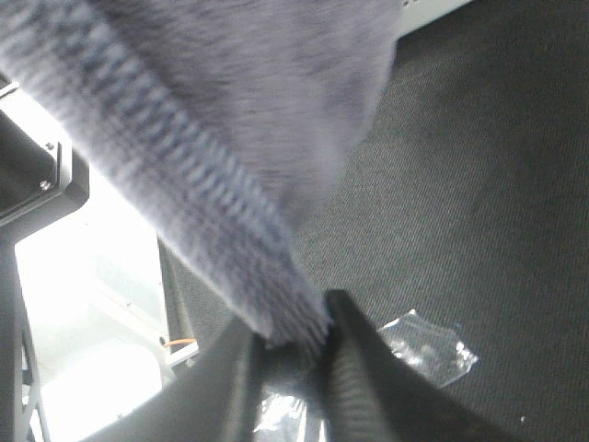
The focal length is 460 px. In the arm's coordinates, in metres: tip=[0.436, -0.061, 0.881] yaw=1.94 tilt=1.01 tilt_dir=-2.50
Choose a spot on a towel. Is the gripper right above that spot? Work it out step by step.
Towel: at (185, 110)
Going straight down, the gripper lands at: (295, 324)
Offset right in the image ≈ -0.002 m
Offset up in the image ≈ 0.028 m
Image right, in the arm's axes = (cos(yaw), sin(yaw)) = (cos(1.94), sin(1.94)) = (-0.361, 0.933)
Image up, in the arm's axes = (-sin(yaw), cos(yaw)) = (-0.933, -0.361)
Move = offset right · image right + offset up · image up = -0.002 · (-0.361, 0.933) + 0.028 · (-0.933, -0.361) = (-0.025, -0.012) m
Goal = tip + move = (0.436, -0.061) + (-0.025, -0.012) = (0.411, -0.073) m
Length of the move = √((-0.025)² + (-0.012)²) = 0.028 m
Lined up (within 0.02 m)? 0.028 ≥ 0.02, so no
